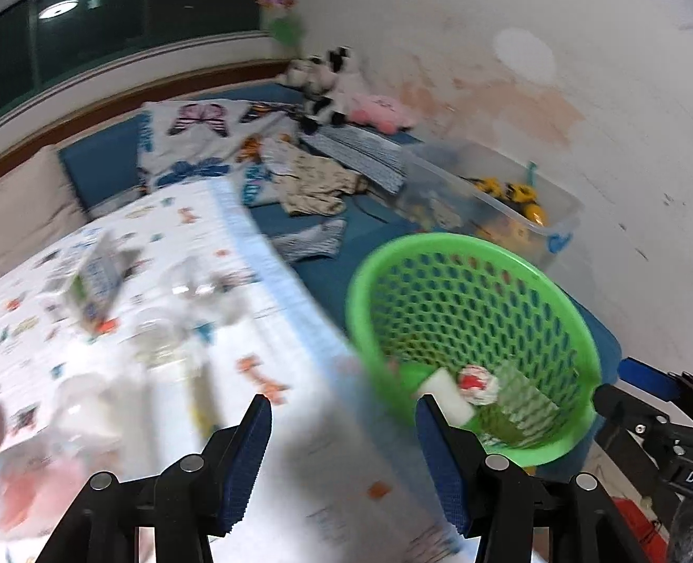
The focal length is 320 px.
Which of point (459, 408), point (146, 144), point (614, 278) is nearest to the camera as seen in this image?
point (459, 408)

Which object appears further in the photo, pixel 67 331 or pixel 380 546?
pixel 67 331

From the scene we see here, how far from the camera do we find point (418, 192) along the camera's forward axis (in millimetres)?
809

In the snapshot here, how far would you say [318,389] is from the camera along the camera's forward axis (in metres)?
0.227

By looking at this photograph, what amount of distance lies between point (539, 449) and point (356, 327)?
0.172 meters

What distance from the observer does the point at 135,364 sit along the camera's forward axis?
0.229 metres

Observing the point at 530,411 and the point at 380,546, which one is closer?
the point at 380,546

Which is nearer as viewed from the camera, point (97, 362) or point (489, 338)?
point (97, 362)

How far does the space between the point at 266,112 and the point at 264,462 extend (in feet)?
3.869

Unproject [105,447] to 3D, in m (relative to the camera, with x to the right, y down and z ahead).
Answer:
(-0.183, 0.119, 0.170)

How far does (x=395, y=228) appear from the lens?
3.053ft

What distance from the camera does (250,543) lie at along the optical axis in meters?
0.142

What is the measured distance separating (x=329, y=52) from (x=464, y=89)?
51.9 cm

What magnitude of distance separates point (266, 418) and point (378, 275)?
0.732 ft

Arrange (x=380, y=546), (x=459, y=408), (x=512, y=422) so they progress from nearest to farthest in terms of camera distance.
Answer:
1. (x=380, y=546)
2. (x=512, y=422)
3. (x=459, y=408)

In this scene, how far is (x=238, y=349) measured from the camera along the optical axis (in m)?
0.249

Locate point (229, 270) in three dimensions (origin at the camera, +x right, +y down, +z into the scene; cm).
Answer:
(-12.0, -1.3, 32.0)

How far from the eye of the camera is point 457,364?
0.465 metres

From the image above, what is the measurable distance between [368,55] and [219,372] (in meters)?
1.293

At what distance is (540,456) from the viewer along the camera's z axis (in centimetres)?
17.9

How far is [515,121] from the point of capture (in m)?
0.750

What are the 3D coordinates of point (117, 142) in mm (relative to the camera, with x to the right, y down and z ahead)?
(-786, -517, 848)

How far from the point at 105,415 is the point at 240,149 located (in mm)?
1010
